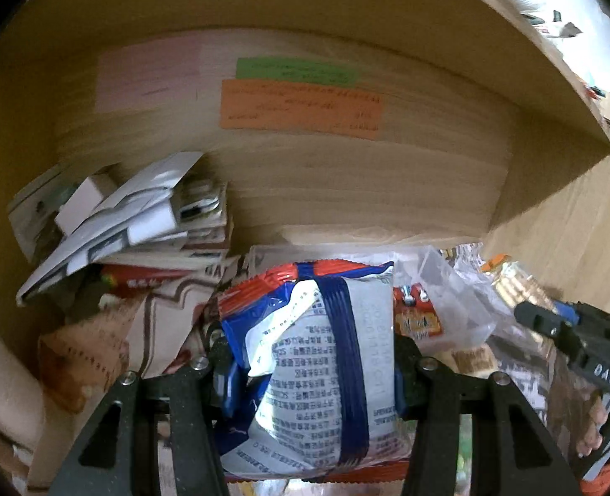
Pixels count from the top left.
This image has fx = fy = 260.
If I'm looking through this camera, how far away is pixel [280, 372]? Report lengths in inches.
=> 2.8 in
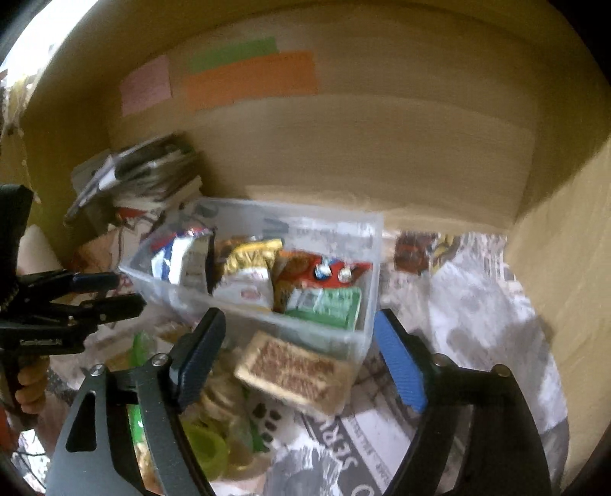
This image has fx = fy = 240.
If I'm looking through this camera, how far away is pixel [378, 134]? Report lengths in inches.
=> 10.1 in
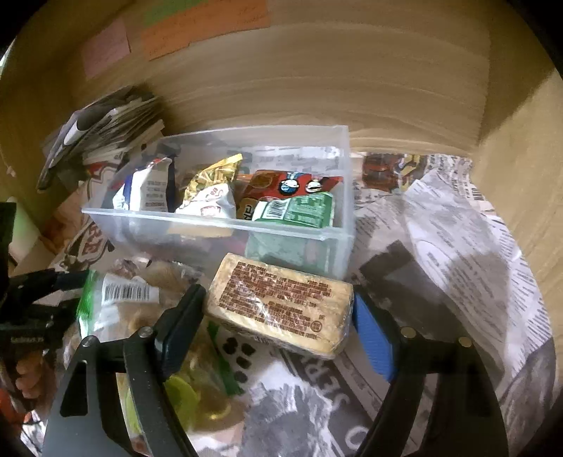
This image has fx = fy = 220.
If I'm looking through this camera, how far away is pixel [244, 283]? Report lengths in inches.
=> 4.3 in
